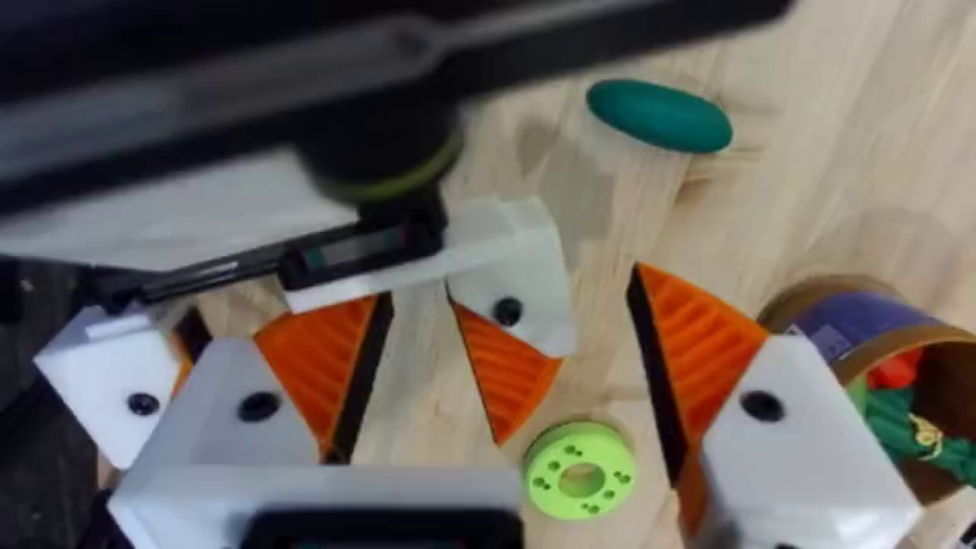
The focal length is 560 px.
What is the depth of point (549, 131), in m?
0.34
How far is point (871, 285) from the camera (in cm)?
40.6
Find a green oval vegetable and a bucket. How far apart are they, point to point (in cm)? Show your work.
Green oval vegetable: at (659, 113), depth ≈ 31.6 cm
Bucket: at (885, 351), depth ≈ 31.4 cm
Offset across the image ≈ 18.5 cm
Depth offset = 31.6 − 31.4 = 0.2 cm
Total distance = √(offset across the image² + depth offset²) = √(18.5² + 0.2²) = 18.5 cm
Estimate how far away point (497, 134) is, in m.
0.34
